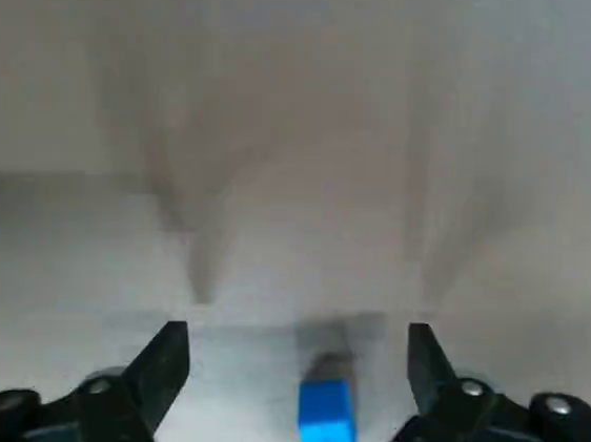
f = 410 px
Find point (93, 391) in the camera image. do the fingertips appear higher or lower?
higher
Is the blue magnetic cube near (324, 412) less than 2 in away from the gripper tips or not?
yes
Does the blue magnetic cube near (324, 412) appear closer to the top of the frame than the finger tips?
no
